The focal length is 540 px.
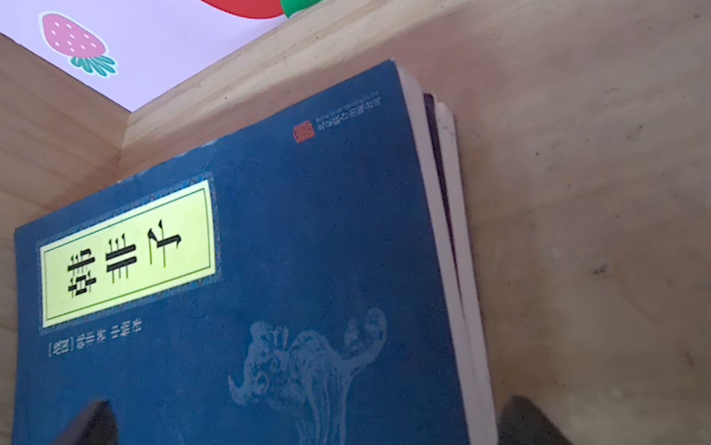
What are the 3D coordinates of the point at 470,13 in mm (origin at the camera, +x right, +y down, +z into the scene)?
(40, -69, 184)

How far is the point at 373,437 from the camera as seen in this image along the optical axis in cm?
14.0

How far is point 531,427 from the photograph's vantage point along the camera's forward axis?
0.094 m

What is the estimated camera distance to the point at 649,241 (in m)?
0.135

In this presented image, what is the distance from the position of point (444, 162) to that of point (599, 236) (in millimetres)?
43

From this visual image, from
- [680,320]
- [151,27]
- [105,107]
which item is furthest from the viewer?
[151,27]

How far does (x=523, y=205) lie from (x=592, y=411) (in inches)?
1.92

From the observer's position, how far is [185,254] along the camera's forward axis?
18.2 cm

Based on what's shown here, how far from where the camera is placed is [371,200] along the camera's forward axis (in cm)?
15.1

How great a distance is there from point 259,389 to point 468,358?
0.197 ft

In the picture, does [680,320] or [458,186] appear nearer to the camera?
[680,320]

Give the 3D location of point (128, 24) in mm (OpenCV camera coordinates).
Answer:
(-216, -174, 470)

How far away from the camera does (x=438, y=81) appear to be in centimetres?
18.3

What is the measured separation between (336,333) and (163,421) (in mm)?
69

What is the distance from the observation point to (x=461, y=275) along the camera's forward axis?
148mm

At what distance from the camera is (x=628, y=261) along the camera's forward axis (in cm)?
13.6

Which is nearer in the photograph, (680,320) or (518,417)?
(518,417)

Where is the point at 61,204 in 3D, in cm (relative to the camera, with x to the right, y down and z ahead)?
(-14.4, -0.8, 25.2)

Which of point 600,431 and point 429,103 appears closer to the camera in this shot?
point 600,431

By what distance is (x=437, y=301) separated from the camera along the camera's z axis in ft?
0.450

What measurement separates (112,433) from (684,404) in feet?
0.370

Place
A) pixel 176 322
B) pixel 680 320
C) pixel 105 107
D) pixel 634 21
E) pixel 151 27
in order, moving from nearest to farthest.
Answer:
1. pixel 680 320
2. pixel 634 21
3. pixel 176 322
4. pixel 105 107
5. pixel 151 27

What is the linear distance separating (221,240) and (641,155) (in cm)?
12.2
